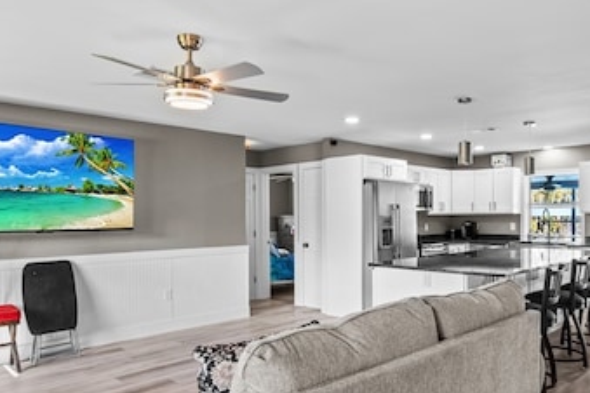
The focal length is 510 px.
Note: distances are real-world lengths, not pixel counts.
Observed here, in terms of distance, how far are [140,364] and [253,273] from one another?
3.57m

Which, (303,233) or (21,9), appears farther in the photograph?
(303,233)

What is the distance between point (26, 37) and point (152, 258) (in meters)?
3.04

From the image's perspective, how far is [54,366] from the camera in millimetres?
4647

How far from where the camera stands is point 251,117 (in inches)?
215

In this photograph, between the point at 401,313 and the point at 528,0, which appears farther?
the point at 528,0

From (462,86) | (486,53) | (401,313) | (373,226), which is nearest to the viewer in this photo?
(401,313)

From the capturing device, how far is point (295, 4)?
2614mm

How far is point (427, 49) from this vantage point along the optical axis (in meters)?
3.25

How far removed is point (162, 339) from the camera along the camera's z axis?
5.46 m

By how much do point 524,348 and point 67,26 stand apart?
9.78ft

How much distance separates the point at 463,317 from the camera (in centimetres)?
206

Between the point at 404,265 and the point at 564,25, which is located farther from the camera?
the point at 404,265

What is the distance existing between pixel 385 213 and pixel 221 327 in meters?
2.51

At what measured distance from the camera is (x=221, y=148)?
6.40 m

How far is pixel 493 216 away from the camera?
8.61 m

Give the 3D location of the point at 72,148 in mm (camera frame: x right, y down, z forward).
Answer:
(-2141, -458, 5140)

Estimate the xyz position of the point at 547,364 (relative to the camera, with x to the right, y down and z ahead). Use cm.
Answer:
(214, 142, 407)

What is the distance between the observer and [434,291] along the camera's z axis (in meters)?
4.49

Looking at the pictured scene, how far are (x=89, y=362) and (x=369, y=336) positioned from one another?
12.5ft

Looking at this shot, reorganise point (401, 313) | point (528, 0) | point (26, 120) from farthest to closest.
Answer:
point (26, 120), point (528, 0), point (401, 313)

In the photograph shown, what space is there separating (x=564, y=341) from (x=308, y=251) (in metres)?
3.50

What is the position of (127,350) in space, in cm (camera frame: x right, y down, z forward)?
(-161, 151, 507)
